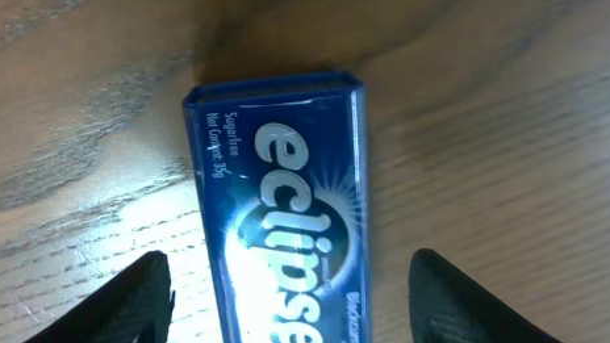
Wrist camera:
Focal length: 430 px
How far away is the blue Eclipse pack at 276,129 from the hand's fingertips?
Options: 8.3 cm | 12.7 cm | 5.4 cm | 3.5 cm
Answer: 3.5 cm
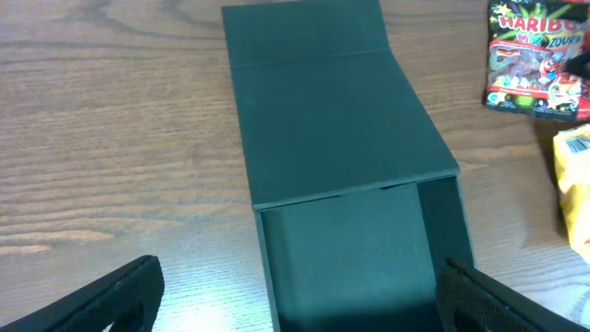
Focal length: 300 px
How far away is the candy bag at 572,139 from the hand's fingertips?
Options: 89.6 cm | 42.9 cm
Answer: 42.9 cm
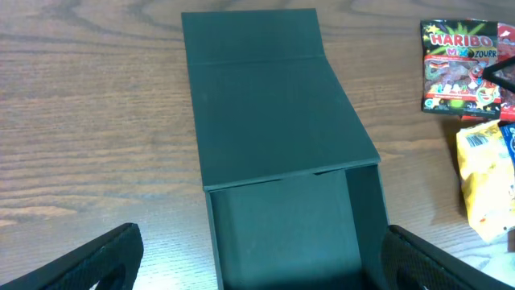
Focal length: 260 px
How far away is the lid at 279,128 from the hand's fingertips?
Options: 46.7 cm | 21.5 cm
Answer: 21.5 cm
